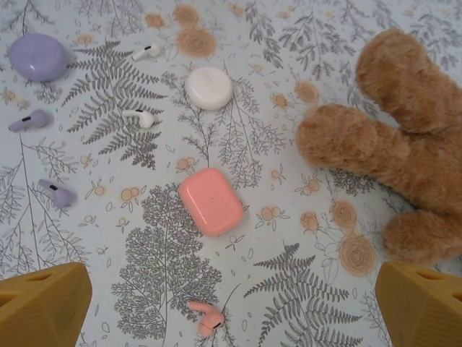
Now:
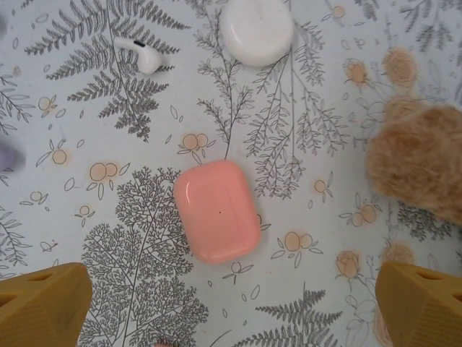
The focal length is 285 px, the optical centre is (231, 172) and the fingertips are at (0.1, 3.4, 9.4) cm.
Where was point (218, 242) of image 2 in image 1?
[216, 218]
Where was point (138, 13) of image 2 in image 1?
[133, 94]
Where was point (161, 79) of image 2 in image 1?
[155, 129]
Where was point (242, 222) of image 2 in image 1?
[228, 202]
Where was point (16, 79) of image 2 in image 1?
[64, 149]
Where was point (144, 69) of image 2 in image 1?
[144, 125]
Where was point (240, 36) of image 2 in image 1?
[199, 94]
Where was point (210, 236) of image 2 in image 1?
[209, 215]
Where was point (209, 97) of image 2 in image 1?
[189, 134]
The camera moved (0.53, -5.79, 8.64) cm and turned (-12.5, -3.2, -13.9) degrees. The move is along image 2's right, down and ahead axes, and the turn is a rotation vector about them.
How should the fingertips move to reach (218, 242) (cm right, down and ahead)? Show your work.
In image 1: (216, 218)
Lens distortion: small
Without the rotation = (216, 218) rotated by (12.5, 3.2, 13.9) degrees = (229, 153)
Disparity in y = 153 - 242 = -89 px
Pixels from centre = 153 - 172 = -19 px
Depth = (focal length × move down - pixels from centre × move ahead) / disparity = (285 × (-5.79) - (-19) × 8.64) / (-89) = (-1650.15 - (-164.16)) / (-89) = -1485.99 / (-89) = 16.7 cm
Right of the camera = (x - centre x) × depth / focal length = (218 - 231) × 16.7 / 285 = -0.8 cm
Down from the camera = (y - centre y) × depth / focal length = (242 - 172) × 16.7 / 285 = 4.1 cm
From the fingertips = (right, down, depth) - fingertips = (-0.8, 4.1, 16.7) - (0.1, 3.4, 9.4) = (-0.9, 0.7, 7.3) cm
Between the fingers? no
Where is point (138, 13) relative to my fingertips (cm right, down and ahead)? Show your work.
In image 1: (133, 94)
Lens distortion: small
Without the rotation = (133, 94) rotated by (12.5, 3.2, 13.9) degrees = (173, 2)
Disparity in x = 173 - 138 = 35 px
Pixels from centre = 173 - 231 = -58 px
Depth = (focal length × move right - pixels from centre × move ahead) / disparity = (285 × 0.53 - (-58) × 8.64) / 35 = (151.05 - (-501.12)) / 35 = 652.17 / 35 = 18.6 cm
Right of the camera = (x - centre x) × depth / focal length = (138 - 231) × 18.6 / 285 = -6.1 cm
Down from the camera = (y - centre y) × depth / focal length = (13 - 172) × 18.6 / 285 = -10.4 cm
From the fingertips = (right, down, depth) - fingertips = (-6.1, -10.4, 18.6) - (0.1, 3.4, 9.4) = (-6.2, -13.8, 9.2) cm
Between the fingers? no
